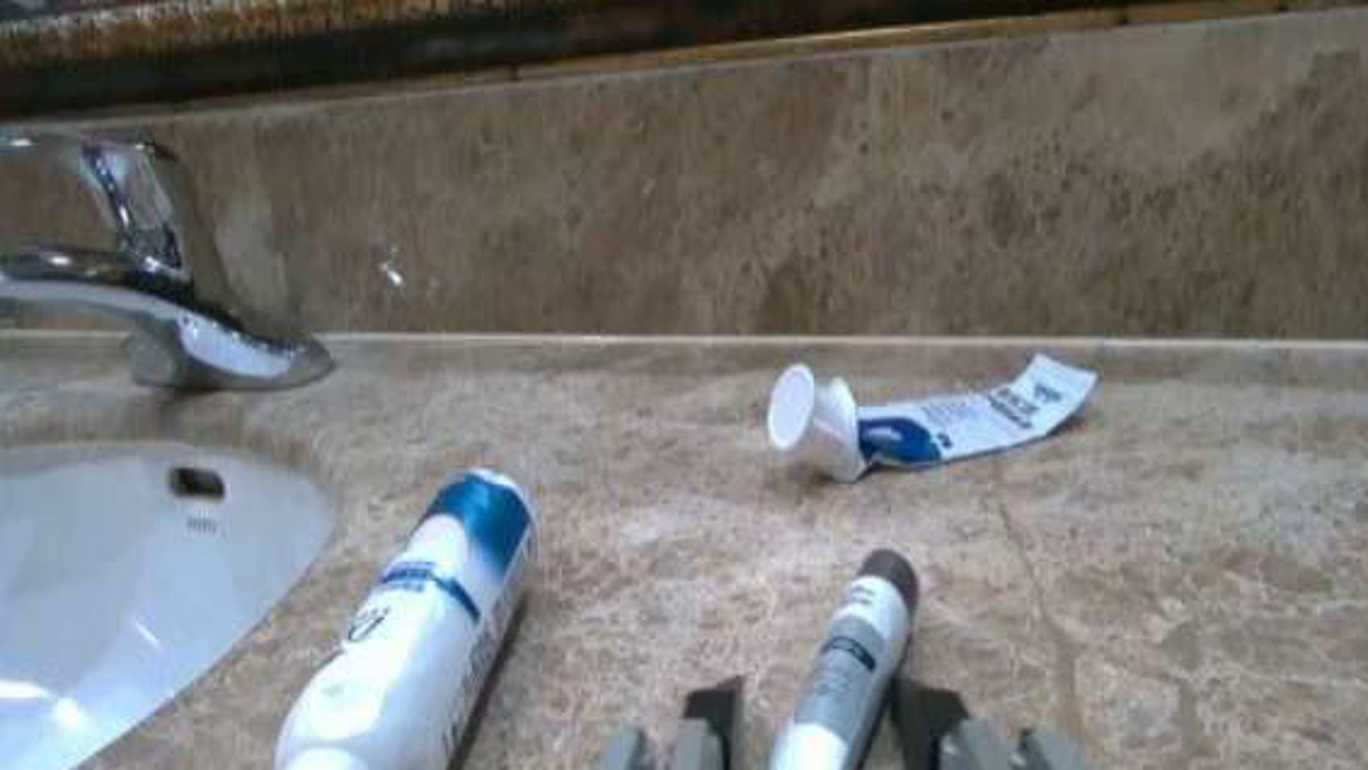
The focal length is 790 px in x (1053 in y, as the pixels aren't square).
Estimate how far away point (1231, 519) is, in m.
0.291
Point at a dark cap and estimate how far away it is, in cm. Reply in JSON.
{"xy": [894, 572], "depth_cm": 24.9}
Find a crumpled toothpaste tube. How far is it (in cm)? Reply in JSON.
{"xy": [933, 420], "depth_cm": 36.9}
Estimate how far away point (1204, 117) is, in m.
0.391
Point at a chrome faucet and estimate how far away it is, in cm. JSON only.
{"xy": [146, 289], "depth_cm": 46.0}
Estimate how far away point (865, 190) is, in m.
0.445
